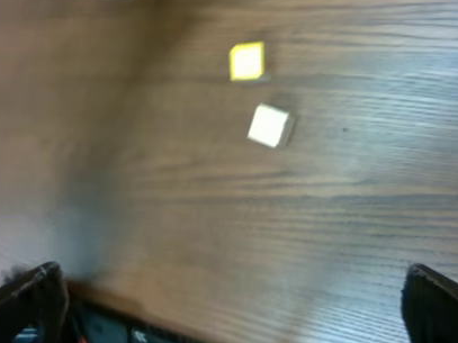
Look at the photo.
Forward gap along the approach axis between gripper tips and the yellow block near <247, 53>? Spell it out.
Twenty-seven centimetres.
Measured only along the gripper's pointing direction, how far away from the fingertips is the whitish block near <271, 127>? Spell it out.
Twenty-three centimetres.
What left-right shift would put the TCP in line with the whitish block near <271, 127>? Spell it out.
Right three centimetres.
